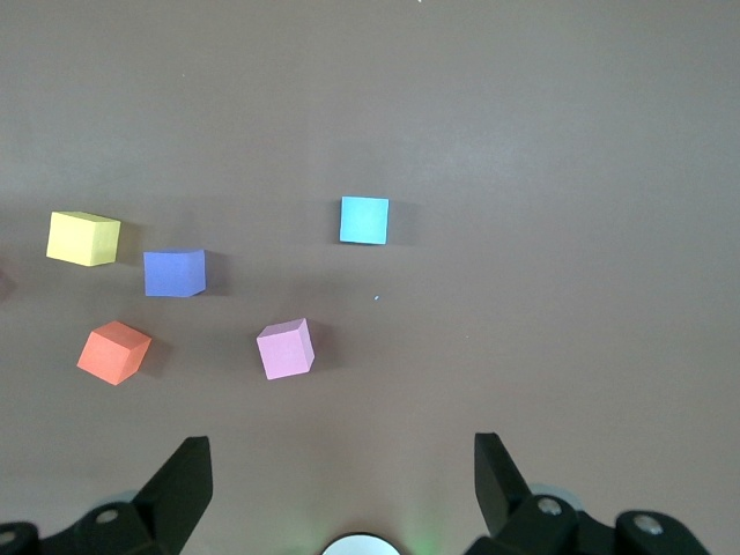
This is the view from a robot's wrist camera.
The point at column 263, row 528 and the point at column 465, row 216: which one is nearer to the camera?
The point at column 465, row 216, it seems.
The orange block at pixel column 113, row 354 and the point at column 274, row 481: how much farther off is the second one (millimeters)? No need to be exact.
The point at column 274, row 481 is farther by 97 millimetres.
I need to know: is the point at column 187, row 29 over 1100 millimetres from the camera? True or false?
False
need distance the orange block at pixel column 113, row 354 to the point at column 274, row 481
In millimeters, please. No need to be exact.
The distance is about 315 millimetres.
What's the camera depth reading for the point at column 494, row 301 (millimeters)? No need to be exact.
I'd estimate 652 millimetres.
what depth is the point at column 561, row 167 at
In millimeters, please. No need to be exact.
Maybe 616 millimetres.
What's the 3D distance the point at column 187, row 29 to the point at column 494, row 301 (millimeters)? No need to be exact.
Approximately 572 millimetres.
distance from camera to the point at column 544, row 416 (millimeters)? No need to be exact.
It's roughly 678 millimetres from the lens.
